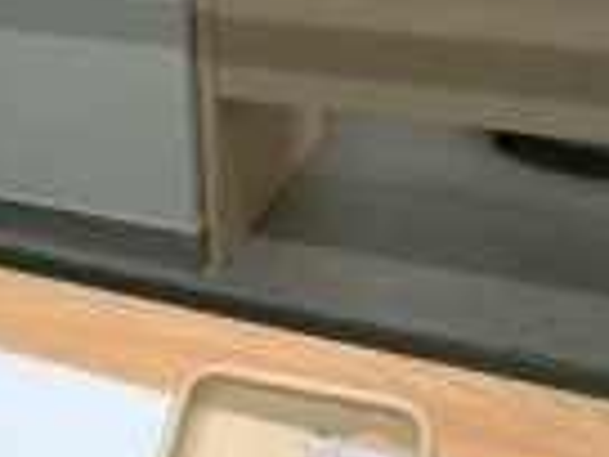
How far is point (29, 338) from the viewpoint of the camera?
0.526m

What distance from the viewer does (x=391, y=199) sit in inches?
78.34

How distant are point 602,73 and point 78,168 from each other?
876 millimetres

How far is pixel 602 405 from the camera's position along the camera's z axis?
48.9 cm

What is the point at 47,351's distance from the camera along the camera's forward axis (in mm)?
515

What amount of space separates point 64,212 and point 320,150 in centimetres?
63.2

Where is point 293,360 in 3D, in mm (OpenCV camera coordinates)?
(-8, 69, 513)

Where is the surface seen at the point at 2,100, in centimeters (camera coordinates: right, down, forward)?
(-54.9, -23.3, 170.7)

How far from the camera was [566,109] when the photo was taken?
1423mm

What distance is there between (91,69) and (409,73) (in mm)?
528

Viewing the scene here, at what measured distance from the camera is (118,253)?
5.855 feet

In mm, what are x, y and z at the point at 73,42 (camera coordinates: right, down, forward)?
(-388, -312, 1597)

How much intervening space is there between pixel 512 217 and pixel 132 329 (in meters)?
1.466

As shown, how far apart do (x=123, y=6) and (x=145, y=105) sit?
169 millimetres

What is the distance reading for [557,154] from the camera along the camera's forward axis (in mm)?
2163

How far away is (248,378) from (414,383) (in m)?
0.211

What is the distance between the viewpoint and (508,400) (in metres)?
0.489

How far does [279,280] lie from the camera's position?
5.671 feet
